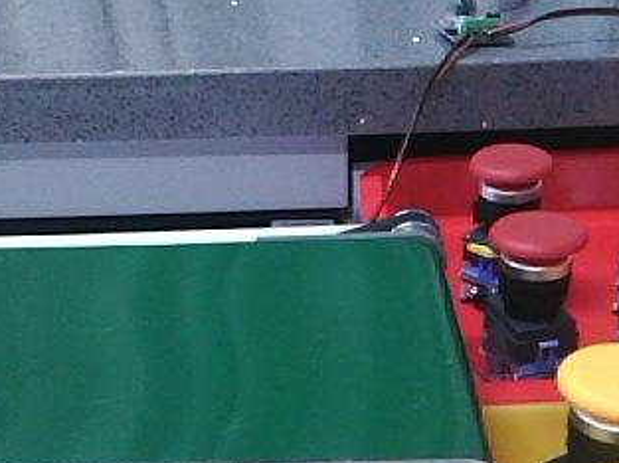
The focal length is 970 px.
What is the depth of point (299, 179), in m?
0.58
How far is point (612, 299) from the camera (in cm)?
49.2
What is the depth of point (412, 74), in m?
0.53
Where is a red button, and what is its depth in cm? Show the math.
Location: (536, 238)
Opposite edges: (489, 237), (586, 237)
Apparent size = 586 - 489 = 97 px
True size ≈ 3.7 cm
Depth = focal length × true size / apparent size = 970 × 3.7 / 97 = 37.0 cm
